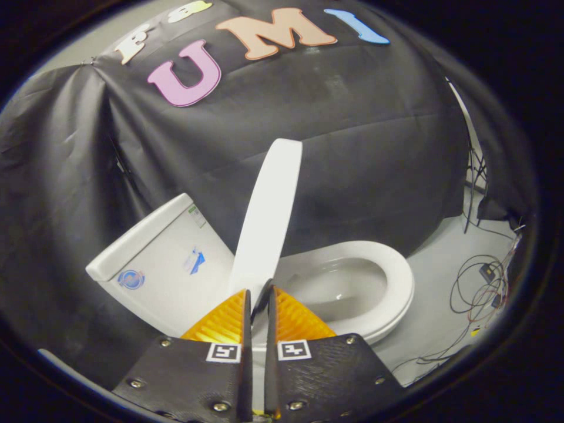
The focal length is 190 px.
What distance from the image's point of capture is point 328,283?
0.493 m

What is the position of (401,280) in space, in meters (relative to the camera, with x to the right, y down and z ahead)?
(0.263, 0.163, 0.332)

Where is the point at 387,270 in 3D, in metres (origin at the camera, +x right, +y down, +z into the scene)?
(0.246, 0.149, 0.375)

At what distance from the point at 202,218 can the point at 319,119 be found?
53.3cm

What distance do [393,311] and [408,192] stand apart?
541 mm

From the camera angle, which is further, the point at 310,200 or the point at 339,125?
the point at 310,200

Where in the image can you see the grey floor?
(436, 329)

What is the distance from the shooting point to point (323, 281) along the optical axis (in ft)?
1.638

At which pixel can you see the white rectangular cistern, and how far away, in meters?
(160, 261), 0.325 meters

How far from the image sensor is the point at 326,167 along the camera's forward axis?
2.158ft

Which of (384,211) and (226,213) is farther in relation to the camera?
(226,213)

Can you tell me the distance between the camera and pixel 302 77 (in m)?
0.503

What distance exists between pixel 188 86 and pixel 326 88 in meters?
0.520

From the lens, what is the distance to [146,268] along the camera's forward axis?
0.286 metres

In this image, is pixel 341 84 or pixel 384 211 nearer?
pixel 341 84

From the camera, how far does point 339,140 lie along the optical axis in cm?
60.3

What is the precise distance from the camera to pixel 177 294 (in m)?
0.331

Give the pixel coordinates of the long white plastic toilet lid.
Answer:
[269,217]

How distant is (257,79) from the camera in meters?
0.523

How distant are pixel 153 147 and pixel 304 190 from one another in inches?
26.31
